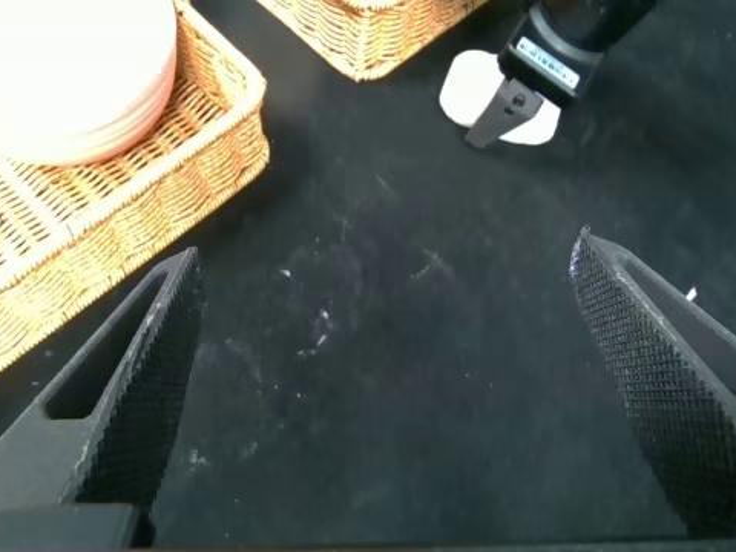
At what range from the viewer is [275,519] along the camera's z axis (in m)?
0.256

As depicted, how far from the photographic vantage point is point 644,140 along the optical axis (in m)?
0.386

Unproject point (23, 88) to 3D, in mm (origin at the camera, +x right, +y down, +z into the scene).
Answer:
(-192, -105, 266)

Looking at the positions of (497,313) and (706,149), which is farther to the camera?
(706,149)

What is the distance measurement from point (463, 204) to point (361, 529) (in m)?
0.214

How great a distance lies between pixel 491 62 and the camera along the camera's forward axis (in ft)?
1.245

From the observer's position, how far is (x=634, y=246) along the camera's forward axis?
346 mm

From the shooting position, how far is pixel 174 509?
0.253 meters

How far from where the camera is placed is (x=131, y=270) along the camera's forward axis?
0.301 meters

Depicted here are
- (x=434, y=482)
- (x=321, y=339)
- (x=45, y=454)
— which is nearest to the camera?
(x=45, y=454)

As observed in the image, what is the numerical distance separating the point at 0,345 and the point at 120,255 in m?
0.077

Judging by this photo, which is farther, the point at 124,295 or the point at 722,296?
the point at 722,296

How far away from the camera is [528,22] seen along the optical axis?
28.5 cm

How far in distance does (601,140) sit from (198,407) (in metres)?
0.343

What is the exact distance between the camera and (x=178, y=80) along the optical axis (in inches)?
13.92

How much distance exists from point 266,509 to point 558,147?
31.7cm

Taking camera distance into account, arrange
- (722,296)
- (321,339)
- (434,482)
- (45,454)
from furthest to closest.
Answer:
(722,296), (321,339), (434,482), (45,454)

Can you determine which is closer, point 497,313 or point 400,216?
point 497,313

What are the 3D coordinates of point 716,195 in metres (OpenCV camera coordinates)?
(0.256, -0.059, 0.371)

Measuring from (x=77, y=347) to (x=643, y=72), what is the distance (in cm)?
46.9

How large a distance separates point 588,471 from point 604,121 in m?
0.262

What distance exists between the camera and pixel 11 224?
11.75 inches

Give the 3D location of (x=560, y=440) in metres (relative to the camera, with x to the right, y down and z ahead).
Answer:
(0.110, 0.094, 0.287)
